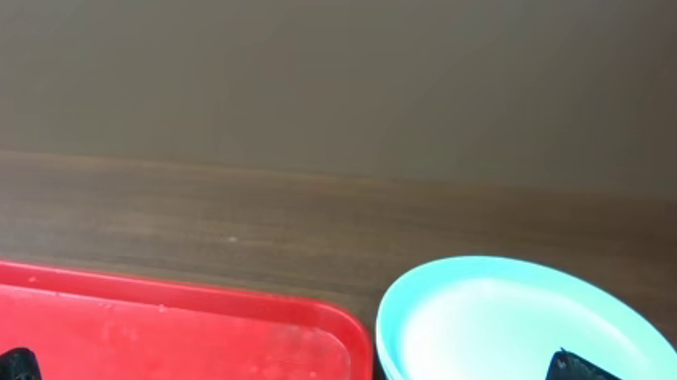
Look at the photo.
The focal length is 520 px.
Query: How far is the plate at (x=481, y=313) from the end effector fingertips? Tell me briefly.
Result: Measured at the fingertips, my distance to the plate at (x=481, y=313) is 33.3 cm.
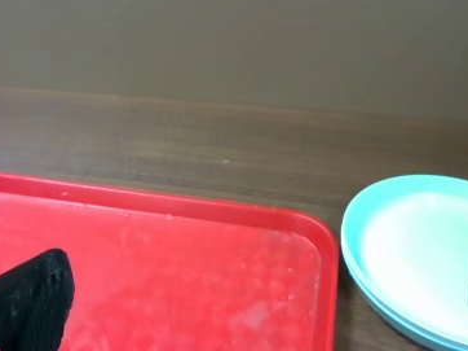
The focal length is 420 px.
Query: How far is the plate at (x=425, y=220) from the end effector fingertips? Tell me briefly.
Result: Measured at the fingertips, my distance to the plate at (x=425, y=220) is 33.3 cm.
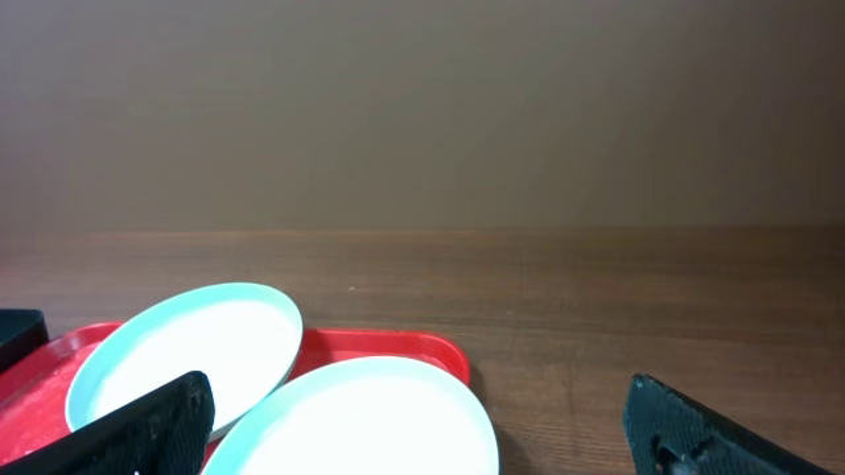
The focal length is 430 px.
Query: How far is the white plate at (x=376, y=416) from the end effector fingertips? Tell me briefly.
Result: Measured at the fingertips, my distance to the white plate at (x=376, y=416) is 23.6 cm.
